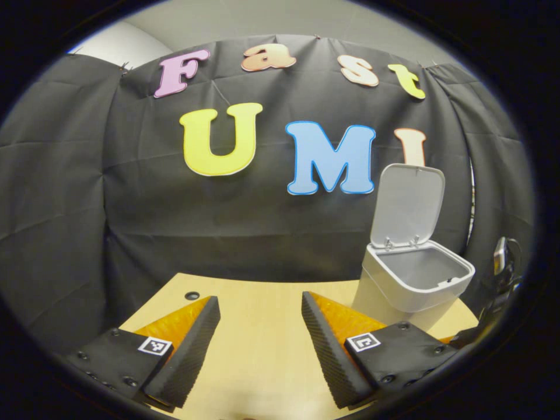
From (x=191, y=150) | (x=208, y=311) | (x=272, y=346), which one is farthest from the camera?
(x=191, y=150)

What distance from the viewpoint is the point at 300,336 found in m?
0.425

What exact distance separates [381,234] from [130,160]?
43.32 inches

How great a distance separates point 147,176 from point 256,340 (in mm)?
888

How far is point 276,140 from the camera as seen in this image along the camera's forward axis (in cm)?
73.9

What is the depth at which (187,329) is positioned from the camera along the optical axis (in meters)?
0.080

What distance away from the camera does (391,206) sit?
38.5 cm

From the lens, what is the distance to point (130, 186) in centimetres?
70.9

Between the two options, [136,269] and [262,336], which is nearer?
[262,336]

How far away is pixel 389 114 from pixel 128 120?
4.701ft

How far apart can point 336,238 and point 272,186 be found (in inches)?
15.00

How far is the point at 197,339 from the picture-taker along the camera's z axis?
0.076 meters

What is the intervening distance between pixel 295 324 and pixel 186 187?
29.12 inches

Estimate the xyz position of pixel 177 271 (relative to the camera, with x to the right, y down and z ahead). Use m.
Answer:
(-0.503, 0.348, 0.775)

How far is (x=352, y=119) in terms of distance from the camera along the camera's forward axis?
74.5 centimetres

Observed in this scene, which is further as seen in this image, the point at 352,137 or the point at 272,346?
the point at 352,137

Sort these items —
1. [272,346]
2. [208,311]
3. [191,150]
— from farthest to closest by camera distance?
[191,150] > [272,346] > [208,311]

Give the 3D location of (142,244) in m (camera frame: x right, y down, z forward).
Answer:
(-0.697, 0.197, 0.747)

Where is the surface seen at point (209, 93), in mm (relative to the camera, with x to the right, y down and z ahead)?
(-318, -646, 689)

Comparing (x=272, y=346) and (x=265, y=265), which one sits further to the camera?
(x=265, y=265)

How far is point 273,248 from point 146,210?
25.34 inches

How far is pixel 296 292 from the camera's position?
0.652 metres

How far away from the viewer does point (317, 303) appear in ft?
0.410
